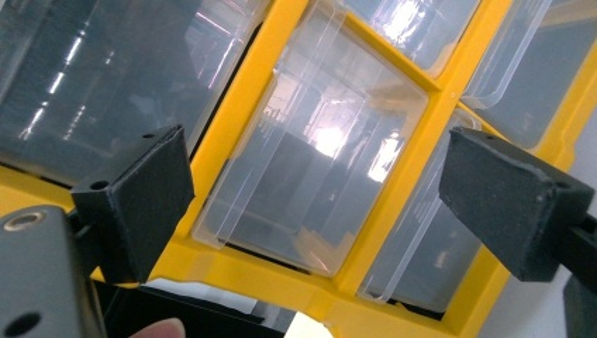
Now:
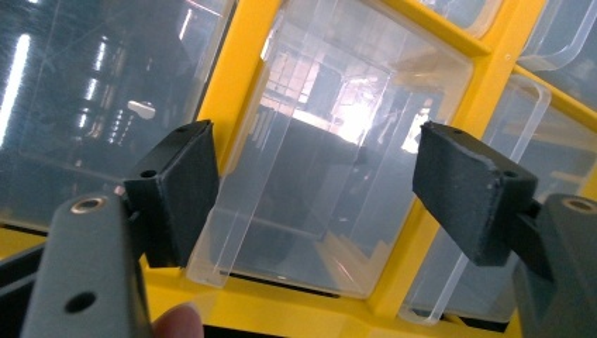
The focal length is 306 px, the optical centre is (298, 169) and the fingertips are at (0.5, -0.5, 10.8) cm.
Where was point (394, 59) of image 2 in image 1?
[370, 87]
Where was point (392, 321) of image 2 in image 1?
[351, 297]
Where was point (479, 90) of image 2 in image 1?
[430, 119]
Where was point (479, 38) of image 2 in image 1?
[434, 78]
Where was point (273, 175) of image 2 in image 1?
[265, 175]
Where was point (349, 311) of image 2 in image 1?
[318, 284]
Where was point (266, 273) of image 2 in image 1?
[255, 247]
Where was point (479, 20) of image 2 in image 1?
[435, 65]
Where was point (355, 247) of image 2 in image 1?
[324, 239]
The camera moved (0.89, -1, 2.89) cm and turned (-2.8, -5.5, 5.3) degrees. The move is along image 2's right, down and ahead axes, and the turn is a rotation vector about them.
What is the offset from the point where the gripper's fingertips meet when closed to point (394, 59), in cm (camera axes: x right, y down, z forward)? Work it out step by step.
Match in image 1: (370, 87)
Lens distortion: small
With the camera's turn undone = (370, 87) rotated by (2.8, 5.5, -5.3) degrees = (394, 60)
Parallax in y = 60 - 59 = 1 px, too small to triangulate
Estimated depth ≈ 11.7 cm
Right of the camera = (x - centre x) * depth / focal length = (394 - 298) * 11.7 / 306 = 3.7 cm
Down from the camera = (y - centre y) * depth / focal length = (59 - 169) * 11.7 / 306 = -4.2 cm
Offset = (right, down, depth) - fingertips = (3.7, -4.2, 11.7) - (0.5, -0.5, 10.8) = (3.2, -3.7, 0.9) cm
Would the fingertips close on that exact spot? no
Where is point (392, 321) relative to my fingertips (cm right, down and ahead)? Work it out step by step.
Match in image 1: (351, 297)
Lens distortion: small
With the camera's turn undone = (351, 297) rotated by (2.8, 5.5, -5.3) degrees = (392, 276)
Parallax in y = 276 - 321 = -45 px
Pixels from centre = 276 - 169 = 107 px
Depth = (focal length * move down - pixels from centre * move ahead) / parallax = (306 * (-1) - 107 * 2.89) / (-45) = (-306 - 309.23) / (-45) = -615.23 / (-45) = 13.7 cm
Right of the camera = (x - centre x) * depth / focal length = (392 - 298) * 13.7 / 306 = 4.2 cm
Down from the camera = (y - centre y) * depth / focal length = (321 - 169) * 13.7 / 306 = 6.8 cm
Offset = (right, down, depth) - fingertips = (4.2, 6.8, 13.7) - (0.5, -0.5, 10.8) = (3.7, 7.3, 2.9) cm
Would the fingertips close on that exact spot? no
